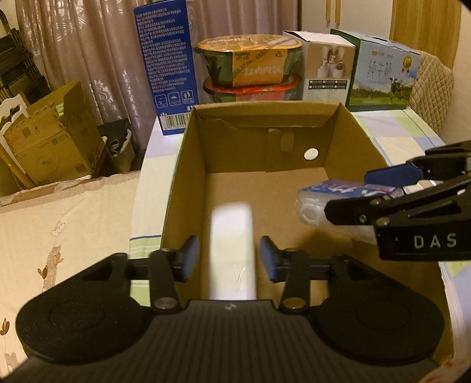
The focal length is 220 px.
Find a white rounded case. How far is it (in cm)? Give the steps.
Position in the image: (231, 247)
Edges: (209, 251), (254, 251)
Size in the image = 254 - 209 = 45 px
Actual size: about 5.5 cm
Distance from the camera = focal length * actual size / size in the image = 220 * 5.5 / 45 = 26.9 cm
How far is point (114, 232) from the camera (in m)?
0.62
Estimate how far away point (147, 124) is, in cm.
149.4
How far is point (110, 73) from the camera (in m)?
1.18
